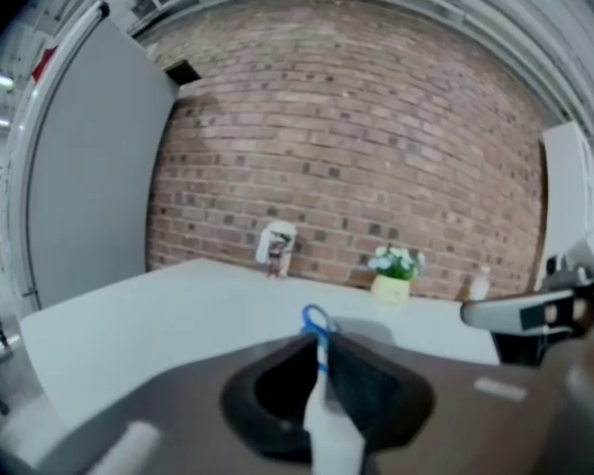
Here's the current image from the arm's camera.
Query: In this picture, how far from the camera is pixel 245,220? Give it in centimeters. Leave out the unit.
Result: 62.6
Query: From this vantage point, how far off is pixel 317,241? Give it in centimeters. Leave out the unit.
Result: 59.4
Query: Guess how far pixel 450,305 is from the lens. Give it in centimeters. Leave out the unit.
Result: 45.9
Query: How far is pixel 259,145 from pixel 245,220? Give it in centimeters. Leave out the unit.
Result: 28.7
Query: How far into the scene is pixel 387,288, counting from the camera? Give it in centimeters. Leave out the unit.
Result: 46.8
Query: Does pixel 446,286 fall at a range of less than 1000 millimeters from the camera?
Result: Yes
